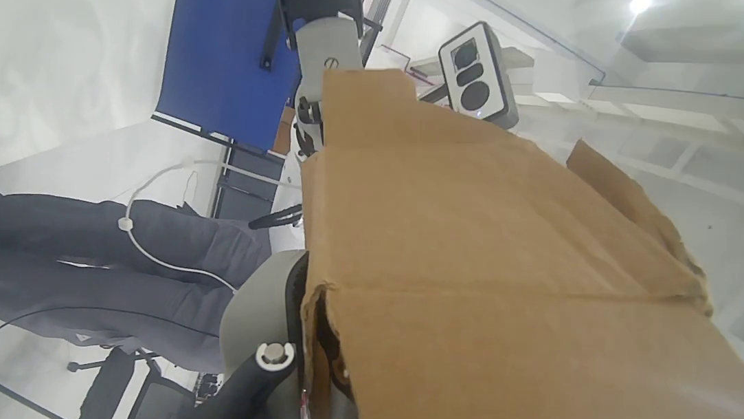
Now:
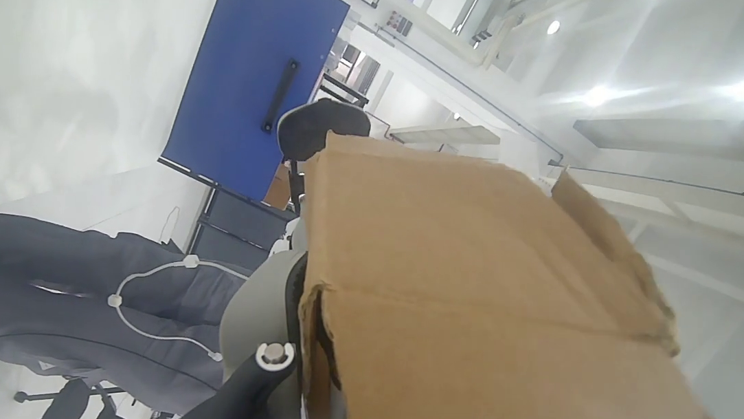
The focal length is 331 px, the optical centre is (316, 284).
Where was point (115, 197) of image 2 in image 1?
[130, 166]
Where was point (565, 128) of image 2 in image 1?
[606, 42]
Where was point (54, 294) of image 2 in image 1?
[81, 268]
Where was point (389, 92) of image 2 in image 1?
[407, 19]
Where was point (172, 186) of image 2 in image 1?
[188, 149]
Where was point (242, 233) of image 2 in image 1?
[262, 192]
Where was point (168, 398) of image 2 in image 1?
[201, 360]
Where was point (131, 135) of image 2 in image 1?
[116, 86]
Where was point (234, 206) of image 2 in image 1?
[251, 164]
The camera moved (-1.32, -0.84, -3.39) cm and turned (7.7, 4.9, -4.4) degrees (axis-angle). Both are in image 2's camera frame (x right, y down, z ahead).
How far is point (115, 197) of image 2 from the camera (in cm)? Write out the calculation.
Match in image 1: (130, 166)
Lens distortion: small
Corrected for the turn = (130, 166) rotated by (-7.7, -4.9, 4.4) degrees = (108, 195)
Parallax in x = 108 - 115 = -7 px, too small to triangulate
Estimated depth ~ 200.1 cm
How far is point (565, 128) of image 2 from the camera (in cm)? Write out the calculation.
Match in image 1: (606, 42)
Lens distortion: too large to triangulate
Estimated depth ~ 552.8 cm
